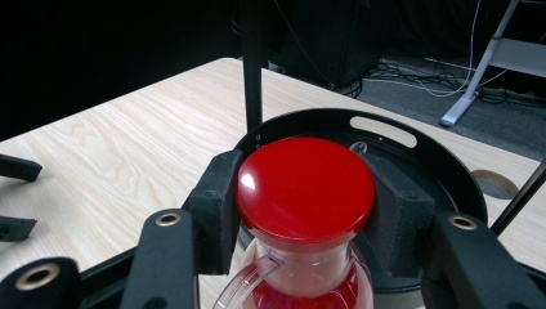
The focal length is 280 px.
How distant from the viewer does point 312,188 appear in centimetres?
7.9

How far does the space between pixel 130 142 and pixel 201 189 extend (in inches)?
14.50

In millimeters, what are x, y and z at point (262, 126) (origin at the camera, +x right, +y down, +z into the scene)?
(-13, -34, 353)

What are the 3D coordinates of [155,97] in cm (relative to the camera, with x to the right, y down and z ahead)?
(-20.8, -10.1, 49.5)

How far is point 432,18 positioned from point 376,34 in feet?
1.279

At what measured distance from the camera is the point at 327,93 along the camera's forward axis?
50.8cm

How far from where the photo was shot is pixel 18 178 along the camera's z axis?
0.321 meters

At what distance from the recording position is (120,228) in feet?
0.921

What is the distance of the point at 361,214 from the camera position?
2.88 inches

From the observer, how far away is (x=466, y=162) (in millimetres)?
361

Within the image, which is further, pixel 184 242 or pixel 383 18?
pixel 383 18

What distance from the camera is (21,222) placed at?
0.258 m

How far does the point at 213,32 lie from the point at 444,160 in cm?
127.2

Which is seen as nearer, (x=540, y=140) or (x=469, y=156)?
(x=469, y=156)

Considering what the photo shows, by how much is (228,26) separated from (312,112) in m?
1.246

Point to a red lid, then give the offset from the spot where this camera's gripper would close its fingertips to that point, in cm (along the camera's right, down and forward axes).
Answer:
(305,189), offset (0.1, 0.4, -3.3)

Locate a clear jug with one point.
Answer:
(303, 285)

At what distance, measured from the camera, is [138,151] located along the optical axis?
0.376 m

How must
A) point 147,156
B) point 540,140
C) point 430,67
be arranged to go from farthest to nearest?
point 430,67 > point 540,140 > point 147,156
